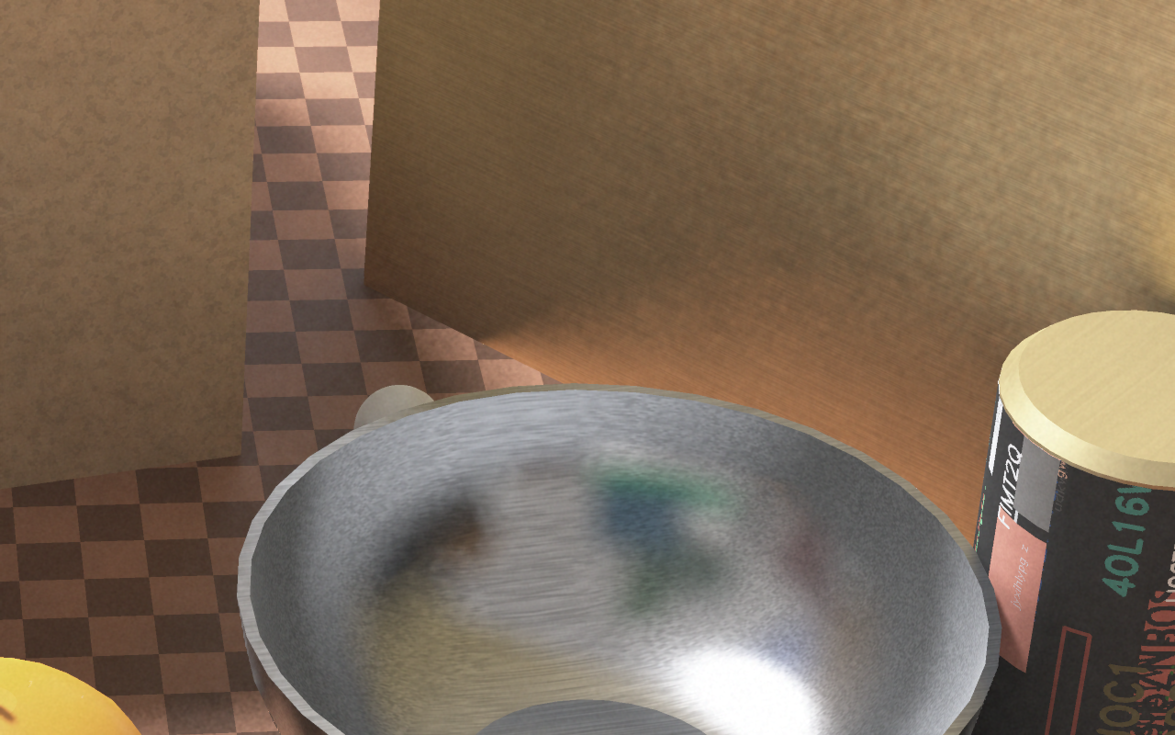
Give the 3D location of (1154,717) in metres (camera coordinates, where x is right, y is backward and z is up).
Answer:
(0.134, -1.033, -0.083)

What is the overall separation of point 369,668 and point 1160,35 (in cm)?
24.5

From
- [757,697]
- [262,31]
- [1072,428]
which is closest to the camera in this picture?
[1072,428]

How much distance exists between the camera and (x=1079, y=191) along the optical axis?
3.509ft

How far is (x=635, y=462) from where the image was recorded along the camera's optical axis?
43.29 inches

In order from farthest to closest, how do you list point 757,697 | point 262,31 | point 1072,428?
point 262,31, point 757,697, point 1072,428

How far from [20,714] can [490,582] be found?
0.585 ft

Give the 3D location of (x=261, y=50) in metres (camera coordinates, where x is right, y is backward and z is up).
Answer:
(-0.101, -1.357, 0.098)

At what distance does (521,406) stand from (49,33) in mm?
149

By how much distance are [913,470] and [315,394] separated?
170 mm

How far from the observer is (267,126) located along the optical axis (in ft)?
4.324

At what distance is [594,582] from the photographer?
1099 millimetres

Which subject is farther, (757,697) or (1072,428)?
(757,697)

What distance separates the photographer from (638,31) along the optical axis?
1.141 m

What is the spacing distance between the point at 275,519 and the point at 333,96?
1.049ft

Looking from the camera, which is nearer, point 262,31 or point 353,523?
point 353,523

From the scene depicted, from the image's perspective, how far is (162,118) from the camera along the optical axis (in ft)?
3.618

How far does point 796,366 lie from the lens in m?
1.152

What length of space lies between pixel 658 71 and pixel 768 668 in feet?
0.541

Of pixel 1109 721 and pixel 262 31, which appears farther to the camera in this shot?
pixel 262 31

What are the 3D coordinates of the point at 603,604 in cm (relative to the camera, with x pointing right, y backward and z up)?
(0.4, -109.8, -6.0)

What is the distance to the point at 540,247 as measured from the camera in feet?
3.920

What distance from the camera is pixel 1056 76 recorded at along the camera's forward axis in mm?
1060
